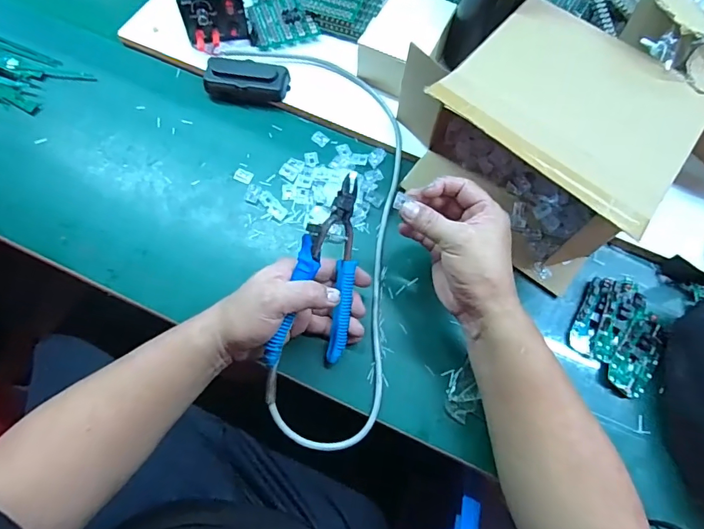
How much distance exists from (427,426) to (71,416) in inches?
12.32

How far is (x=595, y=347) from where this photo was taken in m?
0.477

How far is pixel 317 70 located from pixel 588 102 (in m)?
0.340

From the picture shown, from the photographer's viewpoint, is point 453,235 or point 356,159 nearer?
point 453,235

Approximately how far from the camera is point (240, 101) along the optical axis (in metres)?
0.578

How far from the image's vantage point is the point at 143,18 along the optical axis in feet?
2.007

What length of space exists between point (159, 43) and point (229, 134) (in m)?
0.173

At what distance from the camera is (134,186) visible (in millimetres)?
538

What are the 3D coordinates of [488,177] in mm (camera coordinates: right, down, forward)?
(165, -106, 537)

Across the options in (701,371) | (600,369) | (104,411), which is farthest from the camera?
(600,369)

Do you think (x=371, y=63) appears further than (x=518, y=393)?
Yes

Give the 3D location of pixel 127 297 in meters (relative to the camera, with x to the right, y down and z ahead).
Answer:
(-0.246, 0.035, 0.499)

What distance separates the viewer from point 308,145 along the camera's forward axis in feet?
1.847

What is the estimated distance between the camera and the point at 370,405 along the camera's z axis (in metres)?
0.457

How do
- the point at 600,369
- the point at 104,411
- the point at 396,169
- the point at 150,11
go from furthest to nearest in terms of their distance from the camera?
the point at 150,11
the point at 396,169
the point at 600,369
the point at 104,411

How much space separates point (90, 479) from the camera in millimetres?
370

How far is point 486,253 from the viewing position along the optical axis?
387 millimetres

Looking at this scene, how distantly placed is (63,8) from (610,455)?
0.871m

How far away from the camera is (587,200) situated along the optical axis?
378mm

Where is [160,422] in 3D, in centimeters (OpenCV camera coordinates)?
(-16.7, 13.7, 40.2)

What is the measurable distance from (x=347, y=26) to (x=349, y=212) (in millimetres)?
329

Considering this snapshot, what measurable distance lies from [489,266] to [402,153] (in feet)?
0.742

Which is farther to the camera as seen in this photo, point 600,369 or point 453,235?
point 600,369
